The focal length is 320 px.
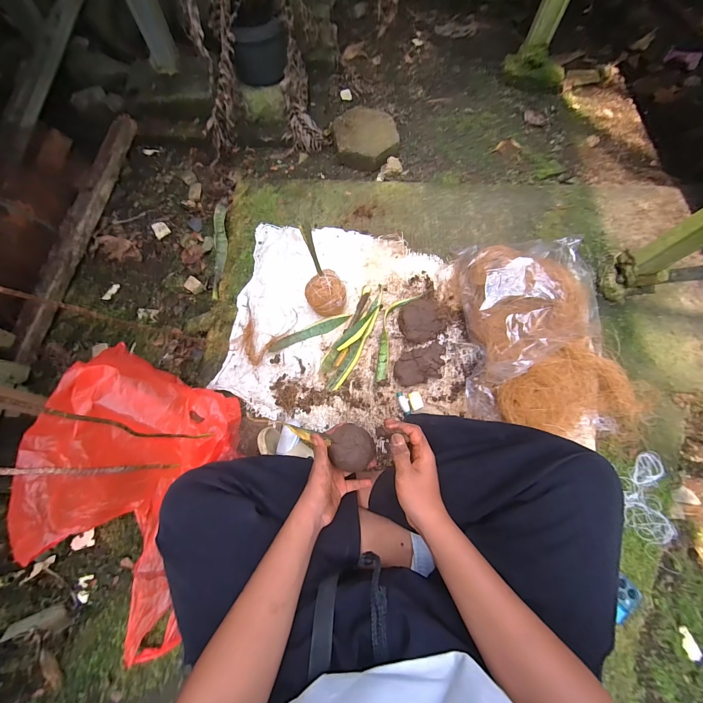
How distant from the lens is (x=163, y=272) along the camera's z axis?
2.872ft

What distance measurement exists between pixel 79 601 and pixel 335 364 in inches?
25.82

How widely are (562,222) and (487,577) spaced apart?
3.023 feet

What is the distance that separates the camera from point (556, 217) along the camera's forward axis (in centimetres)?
90.5

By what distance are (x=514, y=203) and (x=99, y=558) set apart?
50.85 inches

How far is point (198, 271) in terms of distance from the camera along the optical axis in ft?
2.835

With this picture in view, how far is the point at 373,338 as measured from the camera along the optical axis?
775 mm

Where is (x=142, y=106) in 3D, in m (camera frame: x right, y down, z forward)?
(-0.688, -0.808, 1.061)

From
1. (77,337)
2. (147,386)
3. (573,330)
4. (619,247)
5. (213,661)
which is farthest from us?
(619,247)

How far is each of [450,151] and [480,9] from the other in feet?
2.308

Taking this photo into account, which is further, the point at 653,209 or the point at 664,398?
the point at 653,209

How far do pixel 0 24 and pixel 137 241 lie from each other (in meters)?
1.183

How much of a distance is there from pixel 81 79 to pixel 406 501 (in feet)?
5.178

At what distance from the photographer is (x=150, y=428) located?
1.835ft

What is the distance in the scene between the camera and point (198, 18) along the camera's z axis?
0.798m

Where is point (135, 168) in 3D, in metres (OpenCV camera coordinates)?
(-0.681, -0.576, 1.014)

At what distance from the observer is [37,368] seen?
73.1 centimetres

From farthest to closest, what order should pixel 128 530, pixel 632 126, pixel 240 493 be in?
pixel 632 126 → pixel 128 530 → pixel 240 493

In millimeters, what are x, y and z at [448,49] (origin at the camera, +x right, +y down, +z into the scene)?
(361, -1128, 1203)

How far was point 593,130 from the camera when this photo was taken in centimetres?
105.5

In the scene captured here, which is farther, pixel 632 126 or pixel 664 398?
pixel 632 126

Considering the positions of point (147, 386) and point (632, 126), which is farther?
point (632, 126)

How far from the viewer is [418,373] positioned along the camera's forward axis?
722mm
